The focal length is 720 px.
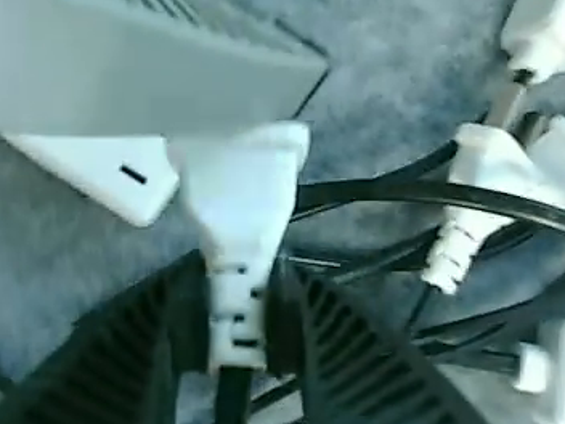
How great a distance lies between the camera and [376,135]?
0.198 meters

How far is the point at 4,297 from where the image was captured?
7.20 inches

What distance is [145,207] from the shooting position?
16.9 cm

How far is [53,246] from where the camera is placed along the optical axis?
185 millimetres

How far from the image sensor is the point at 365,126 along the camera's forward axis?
198mm

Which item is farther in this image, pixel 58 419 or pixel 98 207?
pixel 98 207

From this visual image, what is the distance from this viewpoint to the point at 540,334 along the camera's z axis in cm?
19.1

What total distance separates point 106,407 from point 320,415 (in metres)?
0.028

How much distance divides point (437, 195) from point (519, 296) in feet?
0.164

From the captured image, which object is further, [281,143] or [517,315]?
[517,315]

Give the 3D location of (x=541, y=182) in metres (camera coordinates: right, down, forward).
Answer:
(0.064, -0.007, 0.179)

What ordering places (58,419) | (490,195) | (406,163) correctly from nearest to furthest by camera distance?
(58,419) → (490,195) → (406,163)

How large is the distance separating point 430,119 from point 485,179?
3.5 centimetres

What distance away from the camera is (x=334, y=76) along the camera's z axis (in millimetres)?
198

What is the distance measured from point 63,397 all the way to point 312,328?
0.123 feet

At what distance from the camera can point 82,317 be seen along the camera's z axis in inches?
7.30

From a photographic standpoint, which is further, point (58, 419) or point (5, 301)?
point (5, 301)

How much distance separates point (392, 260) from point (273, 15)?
0.074 metres

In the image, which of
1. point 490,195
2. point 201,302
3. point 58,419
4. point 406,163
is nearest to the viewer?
point 58,419

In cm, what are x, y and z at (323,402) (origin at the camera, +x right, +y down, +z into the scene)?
(0.5, 2.5, 9.8)

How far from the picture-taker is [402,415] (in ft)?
0.307

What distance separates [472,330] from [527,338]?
0.053 ft

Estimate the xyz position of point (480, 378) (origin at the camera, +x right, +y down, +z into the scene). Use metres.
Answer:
(0.053, 0.044, 0.199)
